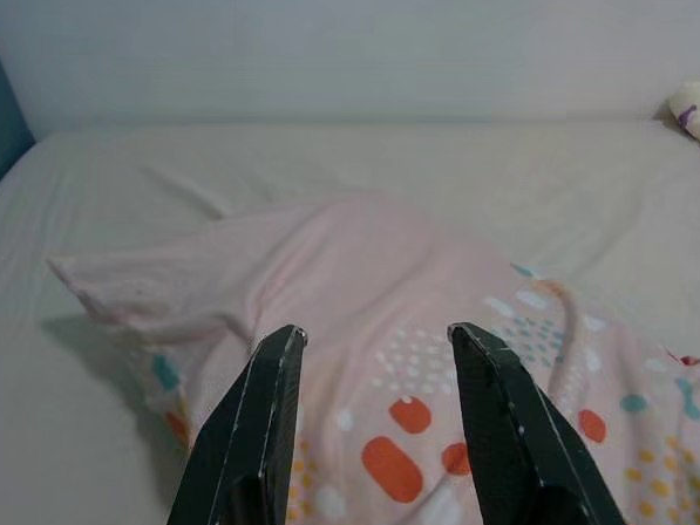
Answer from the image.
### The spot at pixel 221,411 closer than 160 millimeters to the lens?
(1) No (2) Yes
2

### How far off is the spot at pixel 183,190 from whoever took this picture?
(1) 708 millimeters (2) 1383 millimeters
1

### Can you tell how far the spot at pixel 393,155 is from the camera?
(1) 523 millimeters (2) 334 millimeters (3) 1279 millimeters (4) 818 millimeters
4

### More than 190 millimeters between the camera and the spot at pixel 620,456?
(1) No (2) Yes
2

